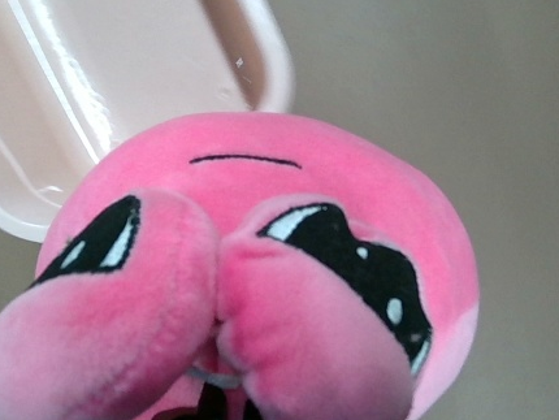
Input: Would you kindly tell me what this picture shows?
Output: It shows a close-up of a soft pink plush toy in front of a pale plastic container on a plain grayish-brown surface.
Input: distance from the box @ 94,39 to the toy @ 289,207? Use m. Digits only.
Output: 0.412
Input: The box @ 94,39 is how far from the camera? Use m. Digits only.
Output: 0.458
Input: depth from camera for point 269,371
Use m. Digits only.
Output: 0.098
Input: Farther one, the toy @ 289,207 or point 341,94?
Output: point 341,94
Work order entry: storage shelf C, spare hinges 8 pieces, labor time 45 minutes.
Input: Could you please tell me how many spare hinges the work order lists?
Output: 8 pieces
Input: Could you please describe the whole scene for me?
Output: A pink plush toy with black and white embroidered details and a thin dark line on its body fills much of the view. Behind it, at the upper left, is a pale pink, glossy plastic container. Both are seen against a plain grayish-brown surface, and some dark shapes are visible at the bottom edge.
